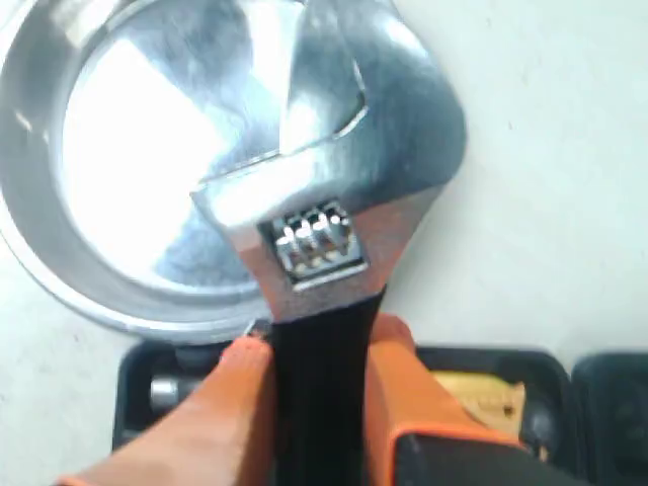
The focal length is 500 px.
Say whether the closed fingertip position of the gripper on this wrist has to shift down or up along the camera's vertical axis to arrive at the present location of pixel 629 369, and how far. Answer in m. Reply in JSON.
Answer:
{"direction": "down", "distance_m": 0.036}

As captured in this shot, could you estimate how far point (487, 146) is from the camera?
11.52 inches

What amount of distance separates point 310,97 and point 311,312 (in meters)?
0.04

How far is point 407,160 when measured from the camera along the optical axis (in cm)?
8.4

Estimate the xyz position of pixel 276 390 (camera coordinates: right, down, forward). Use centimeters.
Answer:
(-1.0, 3.6, 10.7)

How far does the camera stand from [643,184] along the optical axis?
0.929 feet

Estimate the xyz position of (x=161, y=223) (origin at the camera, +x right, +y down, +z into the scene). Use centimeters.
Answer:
(-8.9, 0.0, 27.6)

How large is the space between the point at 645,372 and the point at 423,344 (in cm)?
10.1

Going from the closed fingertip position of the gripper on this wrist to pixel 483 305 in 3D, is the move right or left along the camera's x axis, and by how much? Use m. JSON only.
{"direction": "right", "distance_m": 0.087}

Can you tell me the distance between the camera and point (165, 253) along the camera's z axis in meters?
0.27

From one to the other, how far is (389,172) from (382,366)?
0.04 meters

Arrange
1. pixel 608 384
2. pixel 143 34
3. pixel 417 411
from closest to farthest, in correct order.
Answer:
pixel 417 411, pixel 608 384, pixel 143 34

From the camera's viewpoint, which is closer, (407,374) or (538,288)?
(407,374)

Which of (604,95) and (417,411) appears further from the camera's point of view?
(604,95)

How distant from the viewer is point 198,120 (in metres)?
0.29

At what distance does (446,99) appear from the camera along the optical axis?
8.3cm

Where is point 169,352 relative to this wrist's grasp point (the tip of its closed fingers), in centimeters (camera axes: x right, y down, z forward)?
(-7.6, 3.3, 13.0)

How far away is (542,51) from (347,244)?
0.27 meters

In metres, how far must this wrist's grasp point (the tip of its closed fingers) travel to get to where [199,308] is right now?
0.15

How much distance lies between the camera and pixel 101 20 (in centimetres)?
29.8

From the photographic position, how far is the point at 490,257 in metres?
0.28

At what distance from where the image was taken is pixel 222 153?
0.923 feet

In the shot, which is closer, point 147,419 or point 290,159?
point 290,159

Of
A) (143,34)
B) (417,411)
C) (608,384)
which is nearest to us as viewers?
(417,411)

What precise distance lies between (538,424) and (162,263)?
198mm

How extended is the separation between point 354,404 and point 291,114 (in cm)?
6.2

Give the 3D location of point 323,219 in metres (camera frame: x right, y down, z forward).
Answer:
(0.000, -0.001, 0.085)
